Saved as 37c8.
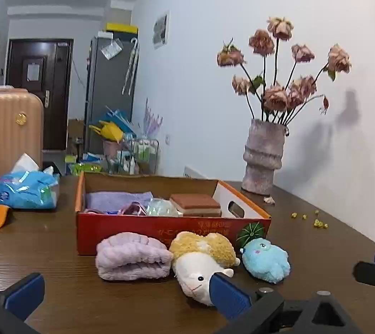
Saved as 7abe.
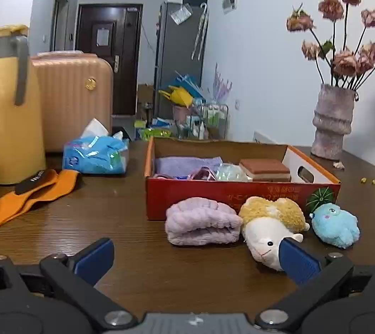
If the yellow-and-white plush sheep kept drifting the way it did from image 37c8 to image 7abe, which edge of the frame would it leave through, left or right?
right
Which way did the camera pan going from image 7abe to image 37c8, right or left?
right
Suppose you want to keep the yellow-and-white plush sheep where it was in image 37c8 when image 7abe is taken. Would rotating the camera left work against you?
yes
